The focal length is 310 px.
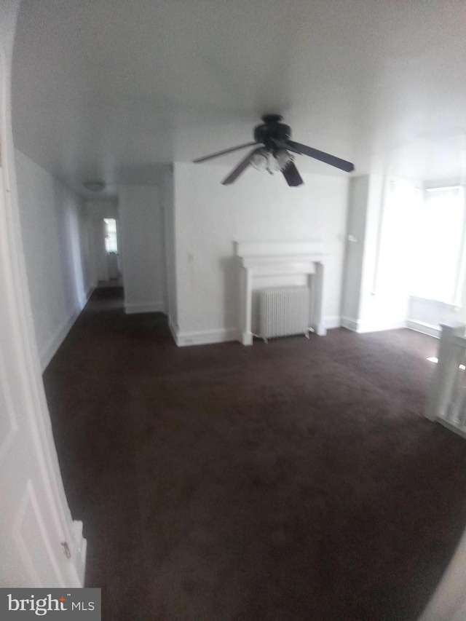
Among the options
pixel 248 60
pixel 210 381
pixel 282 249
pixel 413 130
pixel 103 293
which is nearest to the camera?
pixel 248 60

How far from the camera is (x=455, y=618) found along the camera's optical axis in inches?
25.9

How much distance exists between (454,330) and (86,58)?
118 inches

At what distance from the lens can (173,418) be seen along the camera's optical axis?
263cm

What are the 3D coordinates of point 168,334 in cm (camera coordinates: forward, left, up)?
(470, 97, -36)

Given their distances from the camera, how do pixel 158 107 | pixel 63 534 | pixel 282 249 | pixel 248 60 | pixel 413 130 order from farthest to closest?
pixel 282 249
pixel 413 130
pixel 158 107
pixel 248 60
pixel 63 534

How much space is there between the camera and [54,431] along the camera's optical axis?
2.43m

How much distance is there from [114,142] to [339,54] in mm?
2133

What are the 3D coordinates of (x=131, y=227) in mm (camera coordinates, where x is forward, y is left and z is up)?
(5422, 1762, 1440)

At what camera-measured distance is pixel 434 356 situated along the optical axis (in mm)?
4027

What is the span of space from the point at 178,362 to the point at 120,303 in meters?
3.59

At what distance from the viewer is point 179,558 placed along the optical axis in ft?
4.97

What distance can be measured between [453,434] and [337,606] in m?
1.78

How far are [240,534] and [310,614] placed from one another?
0.45 m

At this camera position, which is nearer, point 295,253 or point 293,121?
point 293,121

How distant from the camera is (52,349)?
395 cm

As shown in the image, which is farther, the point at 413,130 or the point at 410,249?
the point at 410,249

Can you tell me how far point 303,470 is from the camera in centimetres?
206

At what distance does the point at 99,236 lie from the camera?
8.73 meters

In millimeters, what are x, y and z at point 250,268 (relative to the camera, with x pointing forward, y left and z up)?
(4246, -233, 574)

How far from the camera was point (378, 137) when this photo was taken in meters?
2.73

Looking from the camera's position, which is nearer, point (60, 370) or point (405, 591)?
point (405, 591)

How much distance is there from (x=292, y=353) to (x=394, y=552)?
2588mm
